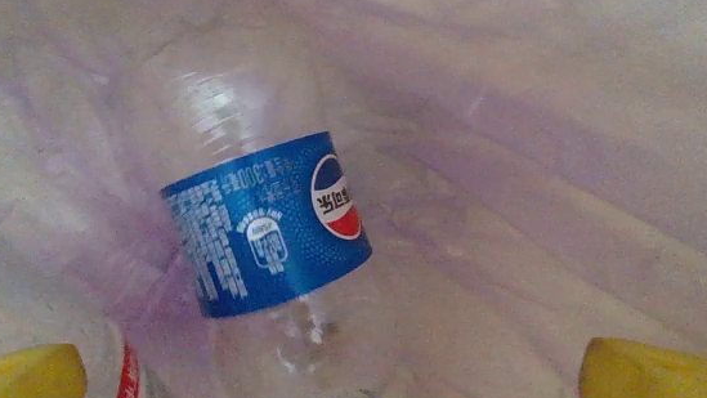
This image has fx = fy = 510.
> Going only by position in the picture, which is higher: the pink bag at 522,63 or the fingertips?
The pink bag at 522,63.
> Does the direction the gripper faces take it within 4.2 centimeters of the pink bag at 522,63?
No.
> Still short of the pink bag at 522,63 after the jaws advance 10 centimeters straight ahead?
Yes.
